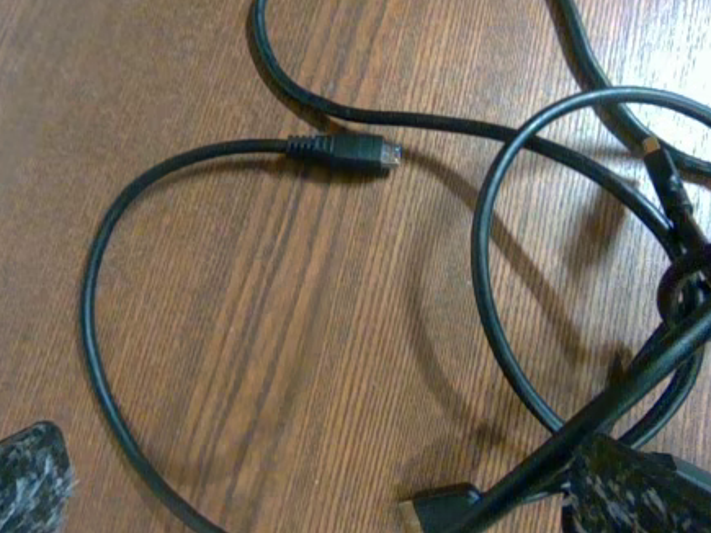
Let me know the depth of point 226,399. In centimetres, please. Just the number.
20.1
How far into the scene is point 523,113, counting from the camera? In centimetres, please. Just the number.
21.8
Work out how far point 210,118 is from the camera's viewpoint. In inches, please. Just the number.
9.1
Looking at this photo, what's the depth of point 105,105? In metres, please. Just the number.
0.237
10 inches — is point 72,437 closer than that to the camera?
yes
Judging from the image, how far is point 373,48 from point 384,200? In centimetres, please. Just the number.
7.0
